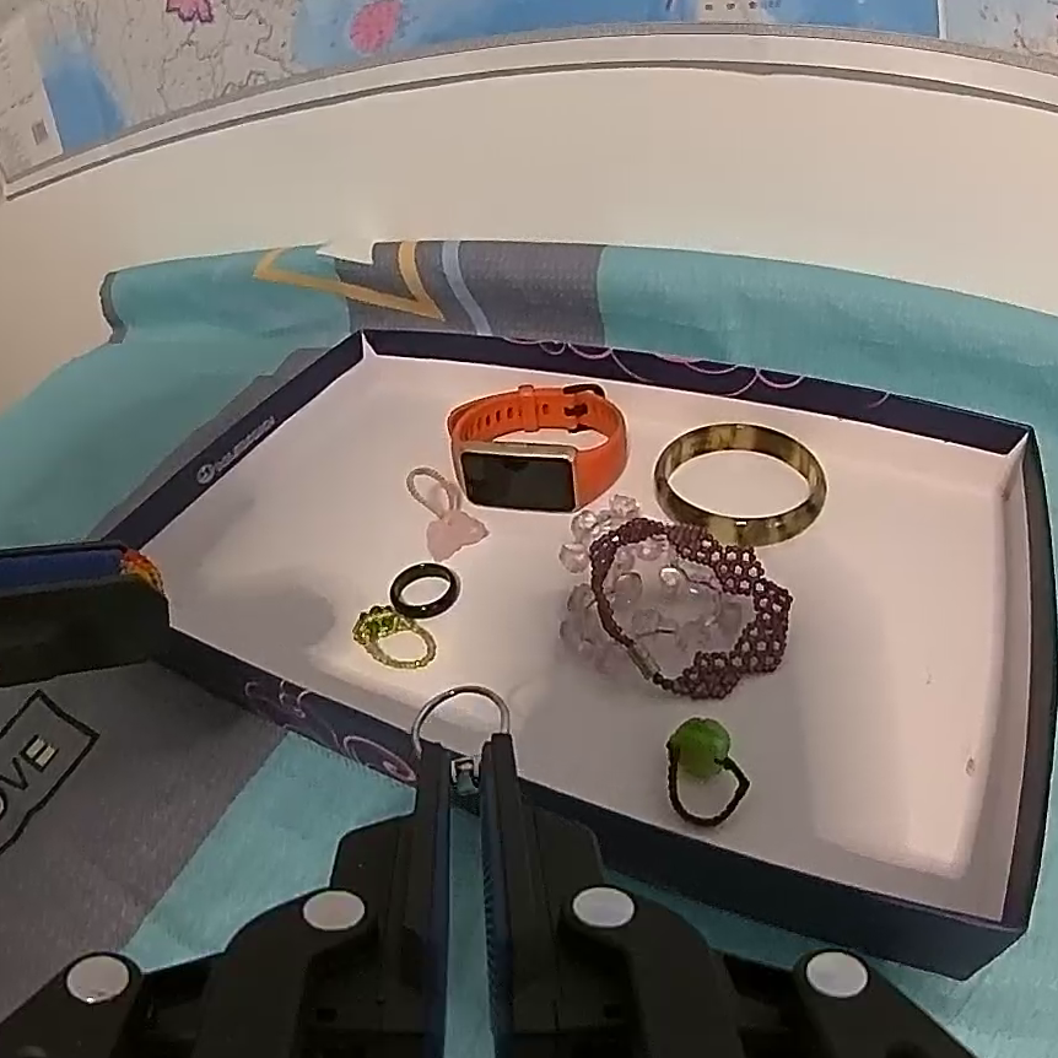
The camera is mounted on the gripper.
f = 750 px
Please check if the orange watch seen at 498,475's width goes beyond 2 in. Yep.
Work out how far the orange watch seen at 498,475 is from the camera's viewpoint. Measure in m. 0.26 m.
